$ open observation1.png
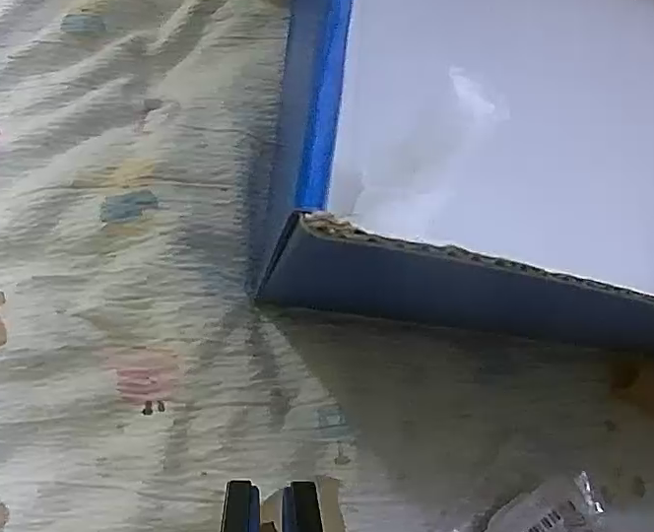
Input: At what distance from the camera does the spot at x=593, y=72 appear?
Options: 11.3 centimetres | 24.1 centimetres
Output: 24.1 centimetres
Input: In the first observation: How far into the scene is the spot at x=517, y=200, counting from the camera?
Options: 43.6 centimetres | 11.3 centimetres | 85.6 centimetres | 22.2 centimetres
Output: 22.2 centimetres
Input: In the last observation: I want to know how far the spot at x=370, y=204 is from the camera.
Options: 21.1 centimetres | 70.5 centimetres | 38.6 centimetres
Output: 21.1 centimetres
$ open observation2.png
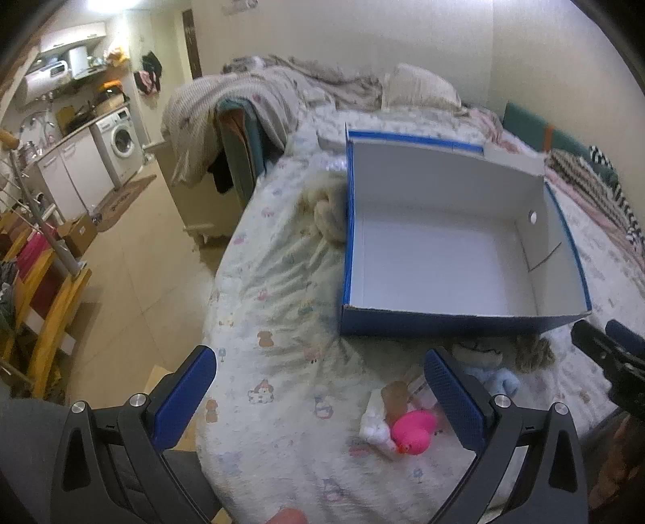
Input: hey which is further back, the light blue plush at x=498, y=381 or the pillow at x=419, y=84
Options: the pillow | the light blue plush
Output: the pillow
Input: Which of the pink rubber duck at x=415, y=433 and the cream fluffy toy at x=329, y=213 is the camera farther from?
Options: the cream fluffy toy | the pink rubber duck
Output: the cream fluffy toy
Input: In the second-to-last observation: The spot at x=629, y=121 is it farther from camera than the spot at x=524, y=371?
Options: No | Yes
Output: Yes
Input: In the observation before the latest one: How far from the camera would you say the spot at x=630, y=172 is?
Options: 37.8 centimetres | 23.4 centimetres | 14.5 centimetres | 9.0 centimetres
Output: 23.4 centimetres
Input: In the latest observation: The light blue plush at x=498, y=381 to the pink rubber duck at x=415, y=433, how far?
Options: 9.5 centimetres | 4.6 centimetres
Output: 9.5 centimetres
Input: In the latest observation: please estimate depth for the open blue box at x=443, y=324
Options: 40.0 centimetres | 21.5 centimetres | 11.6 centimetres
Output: 21.5 centimetres
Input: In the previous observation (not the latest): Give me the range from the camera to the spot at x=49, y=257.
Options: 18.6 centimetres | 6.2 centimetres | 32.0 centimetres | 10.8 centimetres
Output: 18.6 centimetres
